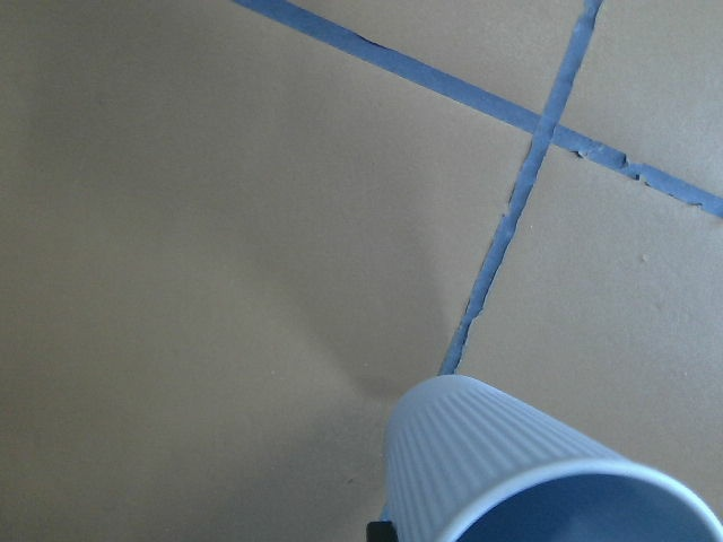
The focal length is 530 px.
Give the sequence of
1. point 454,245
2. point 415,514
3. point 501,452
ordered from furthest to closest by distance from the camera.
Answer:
1. point 454,245
2. point 501,452
3. point 415,514

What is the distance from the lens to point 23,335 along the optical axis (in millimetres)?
238

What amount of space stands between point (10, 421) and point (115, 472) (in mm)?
53

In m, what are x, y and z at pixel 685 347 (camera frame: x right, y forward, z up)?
(0.181, 0.294, -0.041)

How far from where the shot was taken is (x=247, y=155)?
0.24 meters

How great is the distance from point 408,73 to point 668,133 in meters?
0.14

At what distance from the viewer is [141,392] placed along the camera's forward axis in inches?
9.84

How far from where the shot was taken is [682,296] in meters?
0.29

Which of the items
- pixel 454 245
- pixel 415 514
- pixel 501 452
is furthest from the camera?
pixel 454 245

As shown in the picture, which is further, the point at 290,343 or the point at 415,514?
the point at 290,343

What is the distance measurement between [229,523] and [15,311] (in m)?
0.14

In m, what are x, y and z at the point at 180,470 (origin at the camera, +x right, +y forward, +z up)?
(-0.089, 0.258, -0.096)

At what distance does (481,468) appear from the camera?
0.582ft

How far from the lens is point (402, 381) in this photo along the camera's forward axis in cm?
27.0

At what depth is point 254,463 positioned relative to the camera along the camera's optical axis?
0.865 ft

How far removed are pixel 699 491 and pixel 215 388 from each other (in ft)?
0.94

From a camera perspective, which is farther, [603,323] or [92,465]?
[603,323]

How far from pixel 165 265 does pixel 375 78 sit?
131mm

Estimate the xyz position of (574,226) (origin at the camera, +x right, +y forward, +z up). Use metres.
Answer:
(0.110, 0.273, 0.025)

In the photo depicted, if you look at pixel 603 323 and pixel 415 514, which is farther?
pixel 603 323

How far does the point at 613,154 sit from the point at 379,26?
0.14 metres

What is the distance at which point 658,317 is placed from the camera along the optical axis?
28.8 cm

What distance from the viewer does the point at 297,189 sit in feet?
0.81
